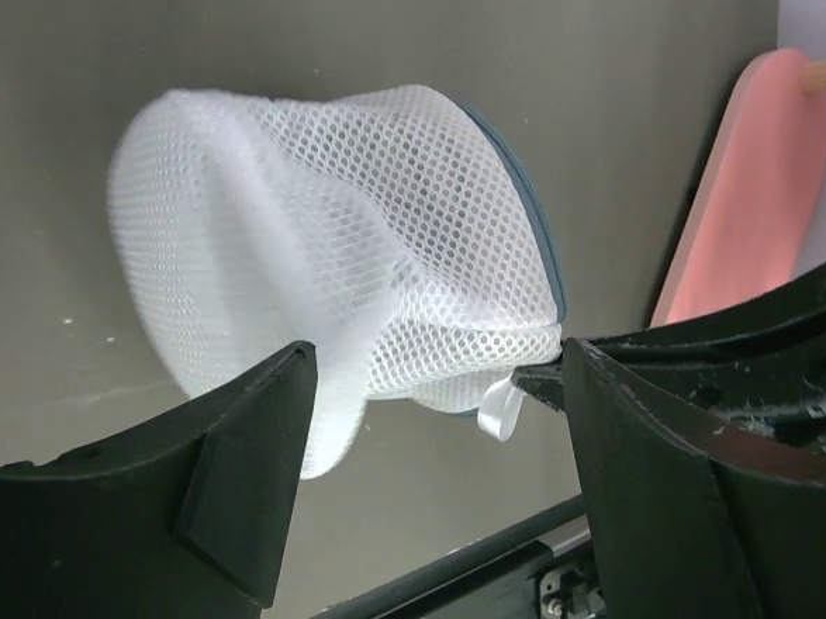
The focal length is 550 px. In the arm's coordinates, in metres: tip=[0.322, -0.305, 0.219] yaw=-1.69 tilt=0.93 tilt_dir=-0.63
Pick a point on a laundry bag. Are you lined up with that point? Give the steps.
Laundry bag: pixel (372, 228)
Where the gripper would land if lowered vertically: (360, 326)
Error right in the picture ≈ 0.007 m
Error up in the picture ≈ 0.034 m
Picture right, in the arm's axes = (cos(yaw), sin(yaw)) = (cos(-1.69), sin(-1.69)) = (-0.119, -0.993)
Picture up, in the arm's axes = (-sin(yaw), cos(yaw)) = (0.993, -0.119)
Move = error right × picture right + error up × picture up = 0.007 × (-0.119, -0.993) + 0.034 × (0.993, -0.119) = (0.033, -0.011) m
New position = tip + move = (0.322, -0.305) + (0.033, -0.011) = (0.355, -0.316) m
Distance to move = √(0.033² + (-0.011)²) = 0.035 m
Lined up (within 0.02 m)? 0.035 ≥ 0.02, so no
